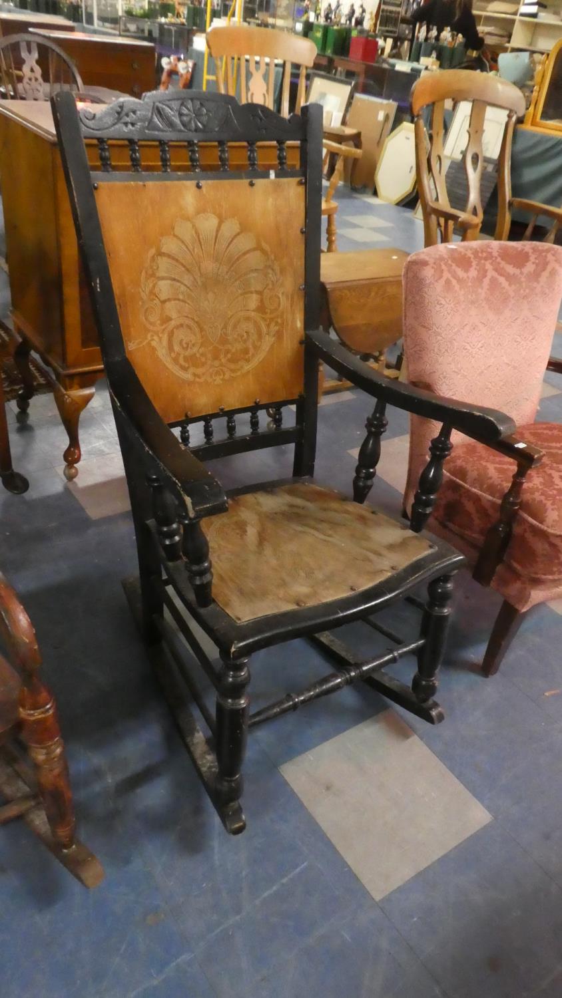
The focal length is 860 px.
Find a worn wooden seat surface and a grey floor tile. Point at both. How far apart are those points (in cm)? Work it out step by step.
Worn wooden seat surface: pixel (301, 550), depth: about 137.9 cm
Grey floor tile: pixel (383, 802), depth: about 146.3 cm
Offset across the image: about 45.4 cm
Depth offset = 146.3 - 137.9 = 8.4 cm
Straight-line distance = sqrt(offset across the image^2 + depth offset^2) = sqrt(45.4^2 + 8.4^2) = 46.2 cm
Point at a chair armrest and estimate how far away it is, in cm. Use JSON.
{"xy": [413, 396], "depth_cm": 139.6}
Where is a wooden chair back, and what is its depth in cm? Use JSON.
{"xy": [203, 253], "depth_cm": 141.2}
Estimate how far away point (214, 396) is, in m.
1.50
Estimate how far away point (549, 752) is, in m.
1.58
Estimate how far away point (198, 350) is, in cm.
145.5
